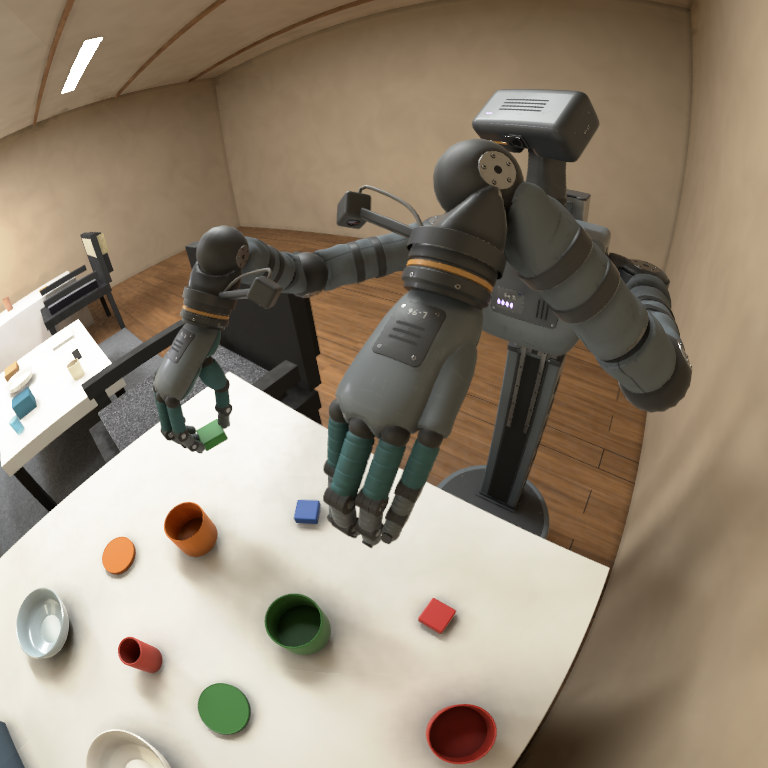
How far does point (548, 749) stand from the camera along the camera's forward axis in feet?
1.888

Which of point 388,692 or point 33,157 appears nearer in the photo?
point 388,692

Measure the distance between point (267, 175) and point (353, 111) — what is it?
1892 millimetres

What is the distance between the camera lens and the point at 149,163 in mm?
3903

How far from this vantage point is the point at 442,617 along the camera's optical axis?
1.216 ft

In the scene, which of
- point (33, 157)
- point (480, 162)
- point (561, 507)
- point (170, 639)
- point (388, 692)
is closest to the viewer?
point (480, 162)

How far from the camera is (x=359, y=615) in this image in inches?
15.41

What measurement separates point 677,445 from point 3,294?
6.331 m

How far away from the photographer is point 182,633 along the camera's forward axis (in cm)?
36.0

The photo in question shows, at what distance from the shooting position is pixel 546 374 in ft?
2.704

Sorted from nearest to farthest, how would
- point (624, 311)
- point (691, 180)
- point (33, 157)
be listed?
point (624, 311) < point (691, 180) < point (33, 157)

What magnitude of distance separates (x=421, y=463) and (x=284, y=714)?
36.6 centimetres

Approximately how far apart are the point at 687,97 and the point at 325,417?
3.492m

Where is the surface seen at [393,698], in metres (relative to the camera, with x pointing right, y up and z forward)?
(0.011, -0.350, 0.307)

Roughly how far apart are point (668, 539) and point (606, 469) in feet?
2.675

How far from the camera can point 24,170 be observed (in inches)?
96.63

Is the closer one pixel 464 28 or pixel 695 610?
pixel 695 610

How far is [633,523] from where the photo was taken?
116.1 centimetres

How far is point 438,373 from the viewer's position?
0.685 feet

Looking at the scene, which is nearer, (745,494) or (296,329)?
(745,494)

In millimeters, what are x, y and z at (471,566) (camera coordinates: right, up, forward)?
(114, -237, 432)

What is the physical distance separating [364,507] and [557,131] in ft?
1.554

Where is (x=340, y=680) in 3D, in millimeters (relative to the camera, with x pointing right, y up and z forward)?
(-50, -339, 326)
